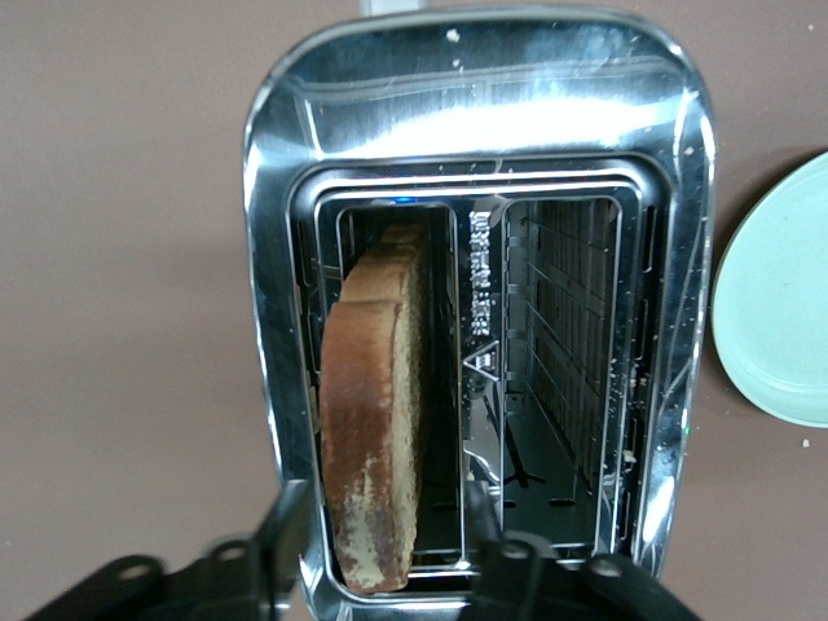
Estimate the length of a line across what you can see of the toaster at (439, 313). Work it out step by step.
Actual size ≈ 14.9 cm
Edges: (256, 327), (705, 295)
Size in the image = √((705 - 256)² + (327 - 295)²) = 450 px
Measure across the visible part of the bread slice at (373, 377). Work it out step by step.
Actual size ≈ 11.2 cm
Edges: (367, 592), (377, 245)
Size in the image = √((377 - 367)² + (592 - 245)²) = 347 px
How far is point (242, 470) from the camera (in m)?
0.39
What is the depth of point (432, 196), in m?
0.15
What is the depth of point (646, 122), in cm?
14.7
